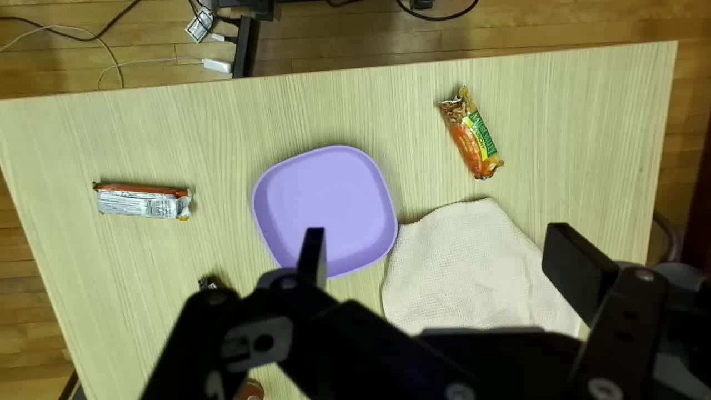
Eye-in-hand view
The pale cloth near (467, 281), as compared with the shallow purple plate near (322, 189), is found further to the right in the image.
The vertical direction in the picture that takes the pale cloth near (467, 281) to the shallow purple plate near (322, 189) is up.
